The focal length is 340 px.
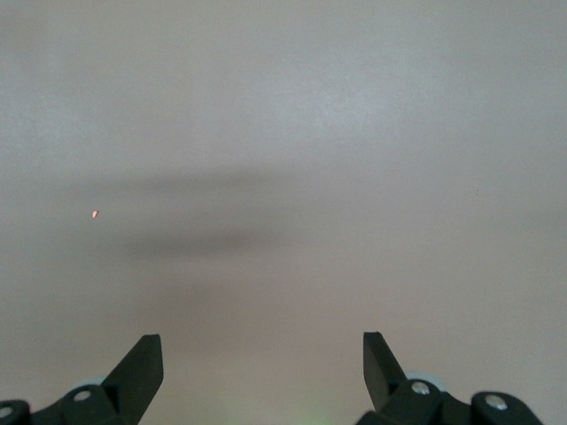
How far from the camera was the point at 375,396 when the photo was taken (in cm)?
13.1

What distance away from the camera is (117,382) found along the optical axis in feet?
0.38

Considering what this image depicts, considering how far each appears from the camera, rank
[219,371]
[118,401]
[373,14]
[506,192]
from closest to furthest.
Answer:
[118,401] → [373,14] → [506,192] → [219,371]

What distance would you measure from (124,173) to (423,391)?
1.894ft

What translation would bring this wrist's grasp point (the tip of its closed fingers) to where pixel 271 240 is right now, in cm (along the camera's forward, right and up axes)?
(43.6, -1.4, 1.4)

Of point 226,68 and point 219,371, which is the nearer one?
point 226,68

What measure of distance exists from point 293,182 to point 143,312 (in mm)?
366

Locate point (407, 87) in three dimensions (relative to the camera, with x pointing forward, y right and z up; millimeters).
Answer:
(545, 194, 202)

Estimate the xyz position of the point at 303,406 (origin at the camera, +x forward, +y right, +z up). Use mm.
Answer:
(676, 35, -383)

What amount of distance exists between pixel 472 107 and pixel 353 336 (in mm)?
449

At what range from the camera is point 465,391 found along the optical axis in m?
0.67

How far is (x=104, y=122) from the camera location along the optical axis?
1.817ft

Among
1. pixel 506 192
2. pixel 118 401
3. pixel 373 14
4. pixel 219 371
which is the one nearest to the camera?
pixel 118 401

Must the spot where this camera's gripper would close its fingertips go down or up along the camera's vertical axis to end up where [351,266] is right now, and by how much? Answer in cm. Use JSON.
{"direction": "down", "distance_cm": 3.3}

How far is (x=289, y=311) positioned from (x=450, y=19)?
1.802 feet

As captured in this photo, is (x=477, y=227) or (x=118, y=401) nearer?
(x=118, y=401)

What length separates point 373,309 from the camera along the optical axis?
630 millimetres

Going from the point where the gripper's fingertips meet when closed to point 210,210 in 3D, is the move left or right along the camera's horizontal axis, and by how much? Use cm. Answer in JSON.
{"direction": "left", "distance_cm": 11.8}

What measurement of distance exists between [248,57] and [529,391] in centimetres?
81.5

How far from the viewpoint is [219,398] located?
0.67m

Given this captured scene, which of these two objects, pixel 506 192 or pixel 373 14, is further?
pixel 506 192

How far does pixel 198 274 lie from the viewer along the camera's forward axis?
61.2 centimetres

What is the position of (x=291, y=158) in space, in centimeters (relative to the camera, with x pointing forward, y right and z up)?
(56.9, 0.9, 9.1)

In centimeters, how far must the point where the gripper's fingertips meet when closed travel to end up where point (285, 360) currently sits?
53.6

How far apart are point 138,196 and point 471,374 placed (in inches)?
27.85

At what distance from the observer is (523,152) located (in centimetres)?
56.8

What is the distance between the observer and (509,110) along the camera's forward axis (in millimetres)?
553
